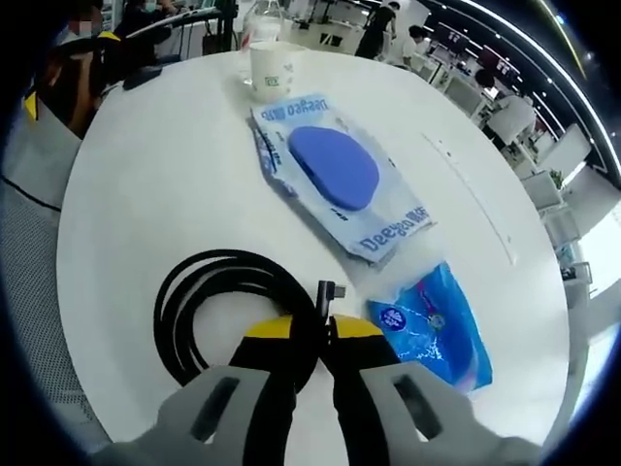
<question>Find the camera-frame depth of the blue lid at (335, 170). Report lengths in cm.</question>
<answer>~18.7 centimetres</answer>
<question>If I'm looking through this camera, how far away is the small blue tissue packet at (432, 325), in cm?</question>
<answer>~12.8 centimetres</answer>
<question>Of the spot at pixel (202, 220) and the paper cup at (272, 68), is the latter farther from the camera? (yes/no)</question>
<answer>yes</answer>
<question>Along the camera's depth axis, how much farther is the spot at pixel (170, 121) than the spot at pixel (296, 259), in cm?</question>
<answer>~4.2 centimetres</answer>
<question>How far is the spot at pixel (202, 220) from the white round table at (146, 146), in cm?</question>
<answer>~14.4 centimetres</answer>
